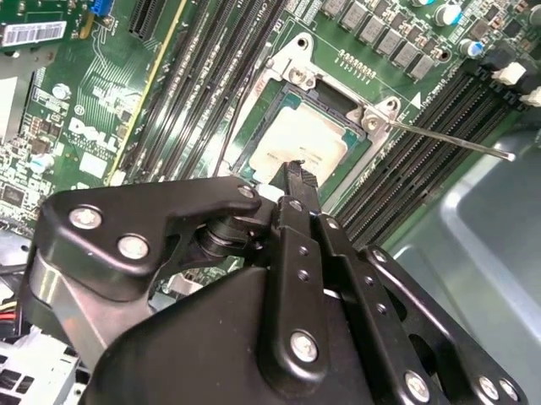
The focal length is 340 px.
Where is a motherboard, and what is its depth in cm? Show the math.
Position in the image: (158, 90)
Edge pixels: (20, 123), (512, 123)
Size in pixels = 512 − 20 = 492 px
Actual size ≈ 26.4 cm
Depth = focal length × actual size / size in pixels = 340 × 26.4 / 492 = 18.2 cm
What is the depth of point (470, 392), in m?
0.081
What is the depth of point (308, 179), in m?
0.162
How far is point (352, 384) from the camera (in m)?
0.069
